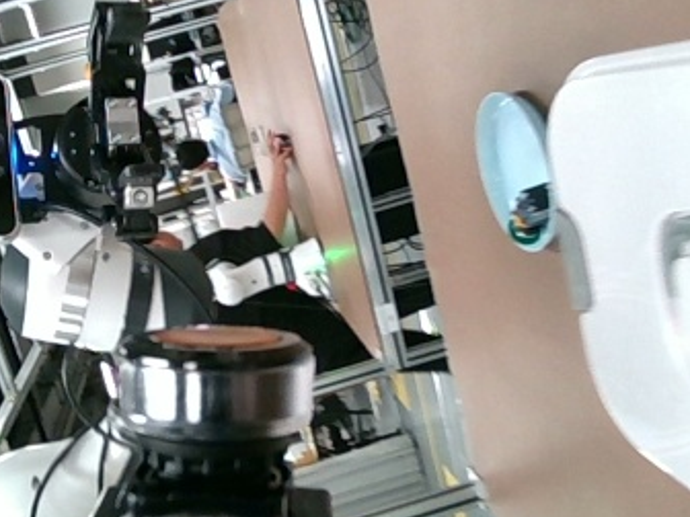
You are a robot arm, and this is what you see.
What is the Euclidean distance between the switch @ (210, 390) and pixel (198, 302)? Measure in inches. 15.0 inches.
The switch @ (210, 390) and pixel (567, 347): which one is nearer to the camera? The switch @ (210, 390).
Looking at this photo, what's the depth of pixel (670, 33)? Measure in inches. 24.0 inches.
Camera-to-pixel (528, 175) range? Measure in inches. 35.2 inches.
